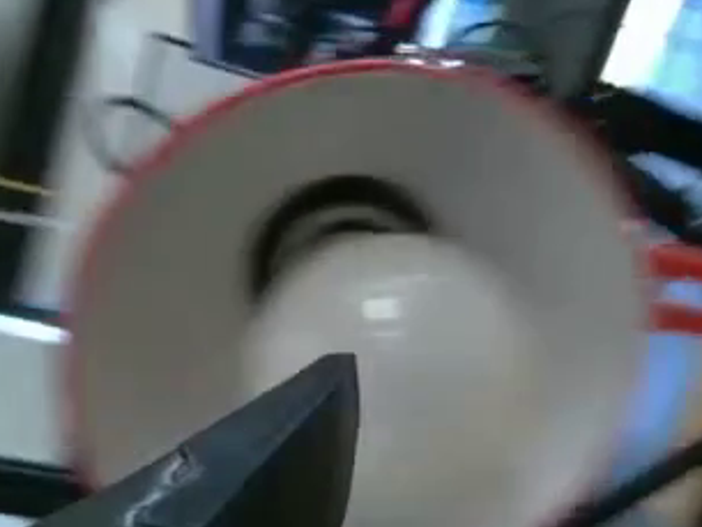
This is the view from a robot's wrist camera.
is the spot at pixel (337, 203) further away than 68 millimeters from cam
Yes.

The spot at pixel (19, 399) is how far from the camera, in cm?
328.7 centimeters.

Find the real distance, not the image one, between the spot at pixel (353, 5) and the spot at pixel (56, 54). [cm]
224.0 centimeters.

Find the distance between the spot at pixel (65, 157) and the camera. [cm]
305.7 centimeters.

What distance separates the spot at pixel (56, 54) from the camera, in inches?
116.9 inches.

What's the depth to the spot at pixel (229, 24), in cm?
120.0 centimeters.

